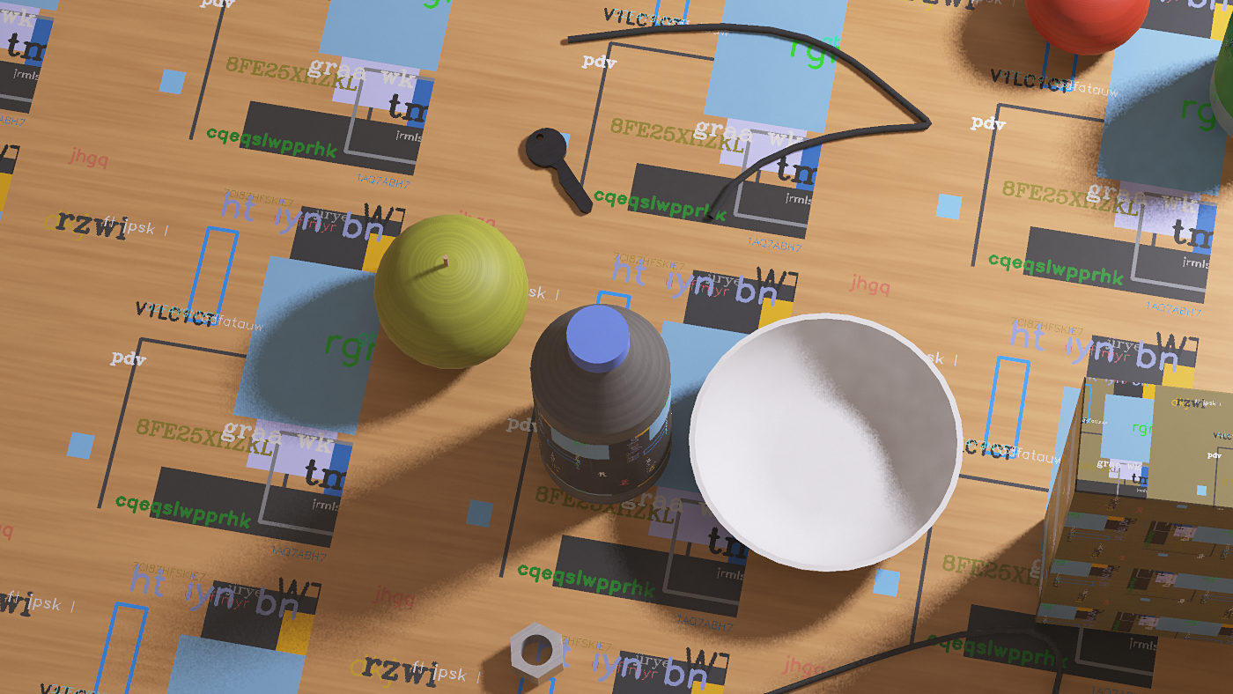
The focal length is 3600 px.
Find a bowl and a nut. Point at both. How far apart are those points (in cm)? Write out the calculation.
Bowl: pixel (826, 442), depth: about 186.0 cm
Nut: pixel (528, 638), depth: about 181.9 cm
Gap across the image: about 18.1 cm
Depth gap = 186.0 - 181.9 = 4.1 cm
Straight-line distance = sqrt(gap across the image^2 + depth gap^2) = sqrt(18.1^2 + 4.1^2) = 18.6 cm
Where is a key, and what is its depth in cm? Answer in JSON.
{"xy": [554, 158], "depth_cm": 192.1}
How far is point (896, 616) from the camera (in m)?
1.83
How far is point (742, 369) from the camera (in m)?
1.85
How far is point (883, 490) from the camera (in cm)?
184.9
